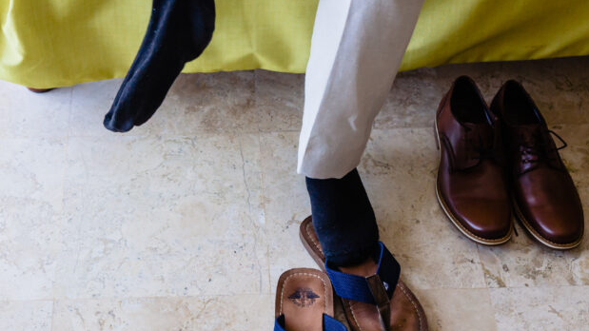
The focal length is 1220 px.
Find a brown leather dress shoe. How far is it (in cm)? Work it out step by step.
Location: (538, 171)
Opposite edges: (506, 84), (564, 249)
Size in the image = sqrt((564 - 506)^2 + (249 - 84)^2) = 175 px
Actual size ≈ 26.1 cm
Depth = focal length * actual size / size in the image = 1220 * 26.1 / 175 = 182.0 cm
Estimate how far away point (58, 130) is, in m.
1.898
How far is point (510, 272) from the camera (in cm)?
175.3
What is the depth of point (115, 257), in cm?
173.6
